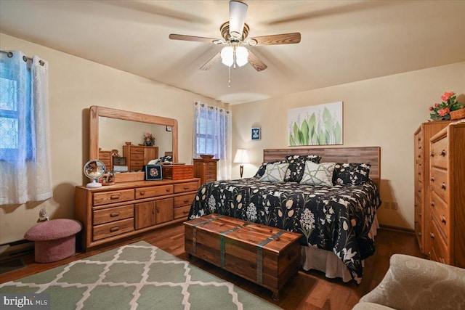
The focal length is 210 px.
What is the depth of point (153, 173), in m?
3.46
